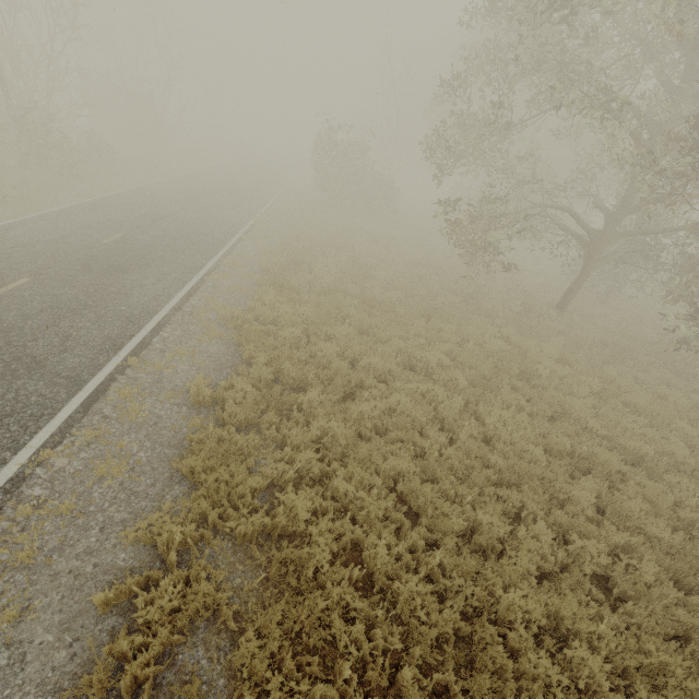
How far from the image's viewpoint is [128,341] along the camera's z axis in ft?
26.6

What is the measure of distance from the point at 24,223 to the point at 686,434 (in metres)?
22.2

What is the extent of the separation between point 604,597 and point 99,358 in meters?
10.1

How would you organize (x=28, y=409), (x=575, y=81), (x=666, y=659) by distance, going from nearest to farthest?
(x=666, y=659)
(x=28, y=409)
(x=575, y=81)

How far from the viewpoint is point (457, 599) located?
16.2ft

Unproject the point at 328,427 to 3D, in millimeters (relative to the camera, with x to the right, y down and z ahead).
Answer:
(-430, 1577, 7059)

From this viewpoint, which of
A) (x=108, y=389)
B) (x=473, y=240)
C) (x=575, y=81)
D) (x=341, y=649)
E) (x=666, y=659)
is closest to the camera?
(x=341, y=649)

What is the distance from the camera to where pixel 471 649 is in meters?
4.38

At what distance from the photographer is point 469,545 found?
5.80m

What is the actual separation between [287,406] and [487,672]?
4946 millimetres

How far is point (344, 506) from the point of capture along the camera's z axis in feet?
19.6

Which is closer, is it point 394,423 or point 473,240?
point 394,423

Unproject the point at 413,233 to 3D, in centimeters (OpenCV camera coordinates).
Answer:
(440, -801, 2408)

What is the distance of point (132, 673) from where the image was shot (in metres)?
3.45

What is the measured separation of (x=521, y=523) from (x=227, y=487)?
5138 mm

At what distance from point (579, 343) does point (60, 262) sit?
17250 mm

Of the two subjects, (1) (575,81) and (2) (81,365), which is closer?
(2) (81,365)

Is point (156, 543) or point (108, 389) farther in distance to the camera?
point (108, 389)

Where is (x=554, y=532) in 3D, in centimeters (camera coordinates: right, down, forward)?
(348, 311, 594)

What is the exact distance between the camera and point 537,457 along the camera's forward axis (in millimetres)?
7512

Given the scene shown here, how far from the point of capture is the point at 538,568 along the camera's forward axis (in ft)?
18.3

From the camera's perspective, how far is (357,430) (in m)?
6.93

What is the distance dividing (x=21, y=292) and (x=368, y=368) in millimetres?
8935
